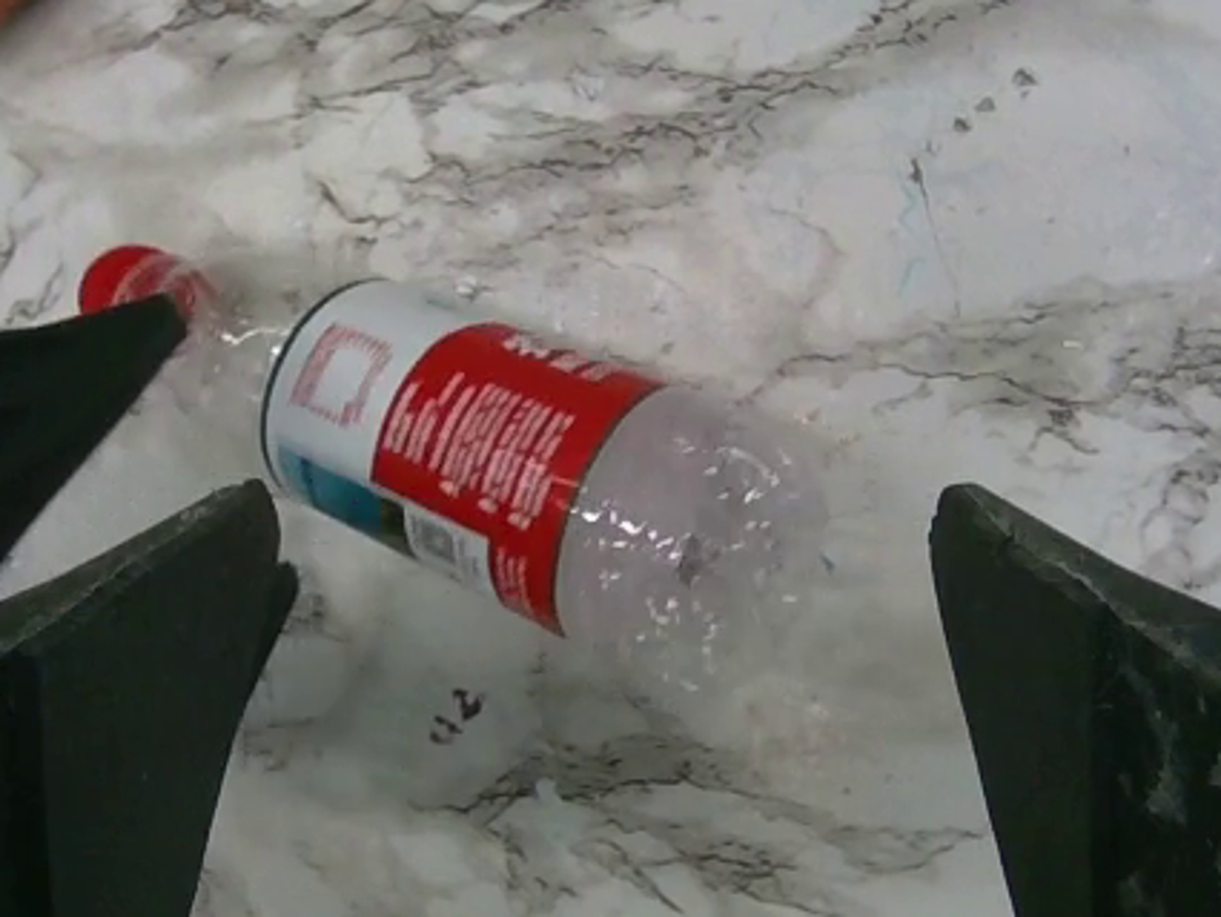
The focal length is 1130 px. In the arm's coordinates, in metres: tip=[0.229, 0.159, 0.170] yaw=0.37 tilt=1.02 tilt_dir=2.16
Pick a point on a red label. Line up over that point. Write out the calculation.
Red label: pixel (503, 416)
Spot straight below the gripper: (825, 506)
Error right in the picture ≈ -0.054 m
Error up in the picture ≈ 0.020 m
Picture right, in the arm's axes = (cos(yaw), sin(yaw)) = (cos(0.37), sin(0.37)) = (0.932, 0.362)
Picture up, in the arm's axes = (-sin(yaw), cos(yaw)) = (-0.362, 0.932)
Move = error right * picture right + error up * picture up = -0.054 * (0.932, 0.362) + 0.020 * (-0.362, 0.932) = (-0.058, -0.001) m
New position = tip + move = (0.229, 0.159) + (-0.058, -0.001) = (0.171, 0.158) m
Length of the move = sqrt((-0.058)^2 + (-0.001)^2) = 0.058 m
Lined up before moving (within 0.02 m)? 0.058 >= 0.02, so no
